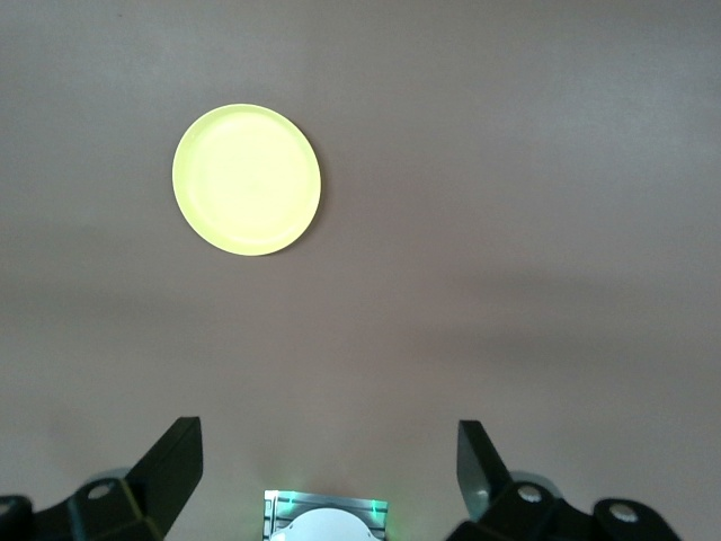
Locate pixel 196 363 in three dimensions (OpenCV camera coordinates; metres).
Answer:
(-0.240, 0.132, 0.626)

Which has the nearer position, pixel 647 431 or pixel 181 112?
pixel 181 112

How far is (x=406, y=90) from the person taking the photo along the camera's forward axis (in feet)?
1.719

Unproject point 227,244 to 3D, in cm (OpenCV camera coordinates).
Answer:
(-17.9, -3.7, 57.4)

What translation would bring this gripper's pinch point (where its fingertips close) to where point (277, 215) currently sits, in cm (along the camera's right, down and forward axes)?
(-10.0, -13.3, 40.2)

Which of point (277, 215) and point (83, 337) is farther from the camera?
point (83, 337)

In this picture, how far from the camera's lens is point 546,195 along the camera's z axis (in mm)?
554

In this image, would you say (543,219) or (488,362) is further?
(488,362)

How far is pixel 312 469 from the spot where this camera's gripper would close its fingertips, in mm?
567

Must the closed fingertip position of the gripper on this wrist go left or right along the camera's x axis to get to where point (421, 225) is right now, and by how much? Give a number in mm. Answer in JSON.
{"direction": "right", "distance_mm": 87}

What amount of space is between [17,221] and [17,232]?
0.051ft

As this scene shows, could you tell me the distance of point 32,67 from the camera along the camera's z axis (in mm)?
525

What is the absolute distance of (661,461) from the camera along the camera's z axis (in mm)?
654

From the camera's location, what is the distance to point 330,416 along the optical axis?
645mm

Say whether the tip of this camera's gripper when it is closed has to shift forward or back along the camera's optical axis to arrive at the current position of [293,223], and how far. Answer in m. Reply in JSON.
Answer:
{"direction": "forward", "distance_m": 0.403}

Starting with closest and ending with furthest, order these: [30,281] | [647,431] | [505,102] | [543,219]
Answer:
[505,102]
[543,219]
[30,281]
[647,431]

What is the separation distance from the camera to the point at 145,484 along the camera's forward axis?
0.113 m

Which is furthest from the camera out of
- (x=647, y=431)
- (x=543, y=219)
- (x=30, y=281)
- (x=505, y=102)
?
(x=647, y=431)

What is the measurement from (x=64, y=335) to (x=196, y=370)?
193mm

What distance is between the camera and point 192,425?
0.466ft

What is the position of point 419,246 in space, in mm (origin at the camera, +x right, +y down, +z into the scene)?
(74, -34, 575)

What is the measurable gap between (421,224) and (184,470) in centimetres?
46.8

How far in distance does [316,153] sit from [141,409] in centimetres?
45.9

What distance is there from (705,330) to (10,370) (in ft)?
3.266

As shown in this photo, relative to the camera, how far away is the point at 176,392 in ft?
2.100

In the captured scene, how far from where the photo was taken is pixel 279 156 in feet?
1.788

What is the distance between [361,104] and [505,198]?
0.710 ft
